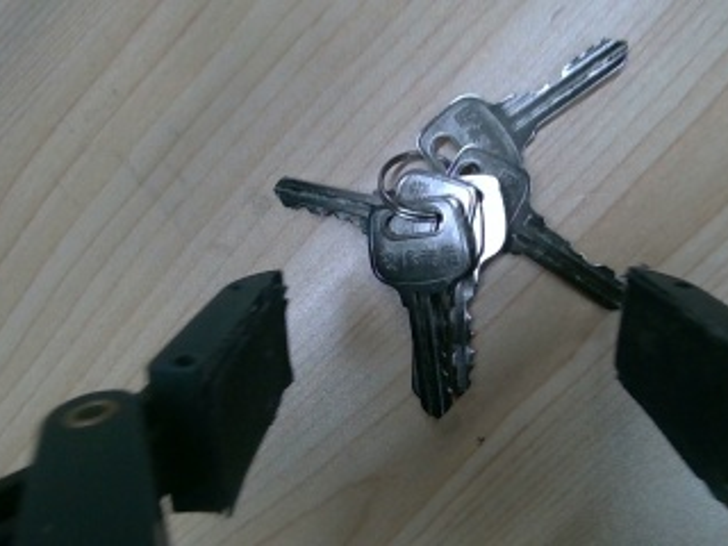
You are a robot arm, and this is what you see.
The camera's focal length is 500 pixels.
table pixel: [92, 137]
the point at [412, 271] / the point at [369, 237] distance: 1.4 cm
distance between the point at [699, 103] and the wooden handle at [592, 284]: No wooden handle visible
